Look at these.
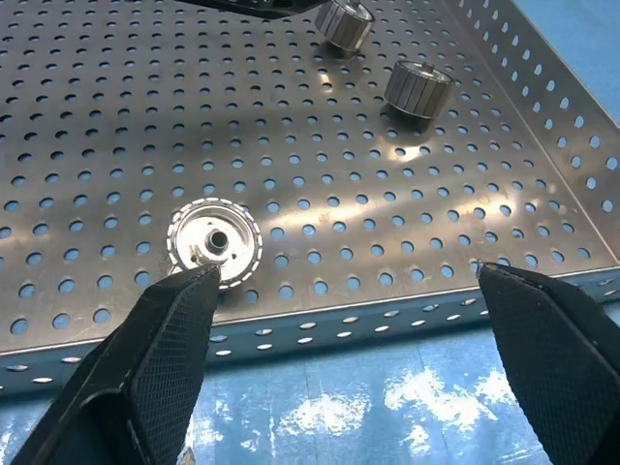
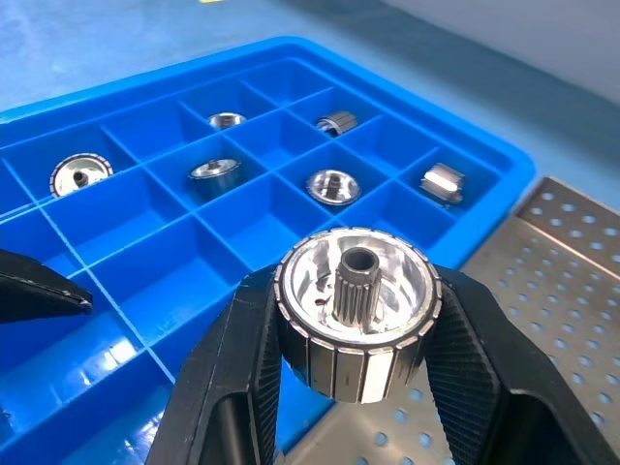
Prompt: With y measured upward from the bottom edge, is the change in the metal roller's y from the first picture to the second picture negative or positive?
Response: Negative

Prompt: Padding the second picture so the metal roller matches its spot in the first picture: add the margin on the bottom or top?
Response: Bottom

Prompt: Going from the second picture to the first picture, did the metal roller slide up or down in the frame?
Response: Up

